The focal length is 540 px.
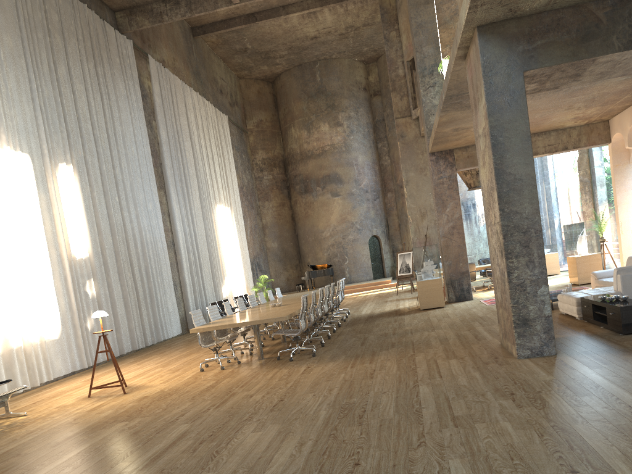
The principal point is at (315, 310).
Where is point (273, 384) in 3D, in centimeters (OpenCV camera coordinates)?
(-56, 98, 712)

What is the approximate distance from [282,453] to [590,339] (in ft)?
15.1

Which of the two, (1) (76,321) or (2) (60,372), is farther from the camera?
(1) (76,321)

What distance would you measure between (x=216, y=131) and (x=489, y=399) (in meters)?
20.0

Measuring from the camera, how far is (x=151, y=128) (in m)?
16.6

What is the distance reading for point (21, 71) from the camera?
34.9 feet

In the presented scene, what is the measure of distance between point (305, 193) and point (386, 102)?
6.25m

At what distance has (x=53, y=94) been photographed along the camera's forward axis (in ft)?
38.2

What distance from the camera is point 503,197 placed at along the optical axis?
6.28 meters

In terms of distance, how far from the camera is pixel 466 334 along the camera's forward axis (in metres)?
8.80

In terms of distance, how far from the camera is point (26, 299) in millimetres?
9940

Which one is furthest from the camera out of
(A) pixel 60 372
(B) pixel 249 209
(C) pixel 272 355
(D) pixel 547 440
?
(B) pixel 249 209

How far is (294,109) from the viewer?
91.1 feet

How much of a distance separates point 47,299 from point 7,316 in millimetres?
1241

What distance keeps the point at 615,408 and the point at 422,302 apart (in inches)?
356

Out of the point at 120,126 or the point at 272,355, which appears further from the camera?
the point at 120,126

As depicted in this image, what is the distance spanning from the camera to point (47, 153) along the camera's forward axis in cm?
1102

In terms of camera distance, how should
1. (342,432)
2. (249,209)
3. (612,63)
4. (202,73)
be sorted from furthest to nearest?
1. (249,209)
2. (202,73)
3. (612,63)
4. (342,432)

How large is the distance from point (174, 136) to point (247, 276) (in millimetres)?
7560

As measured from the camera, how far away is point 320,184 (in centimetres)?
2761

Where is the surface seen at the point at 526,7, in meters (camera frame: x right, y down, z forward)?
(2.26, -3.25, 5.82)

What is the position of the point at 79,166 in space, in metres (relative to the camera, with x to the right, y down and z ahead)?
(-5.32, -3.23, 12.18)

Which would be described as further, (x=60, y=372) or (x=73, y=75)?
(x=73, y=75)
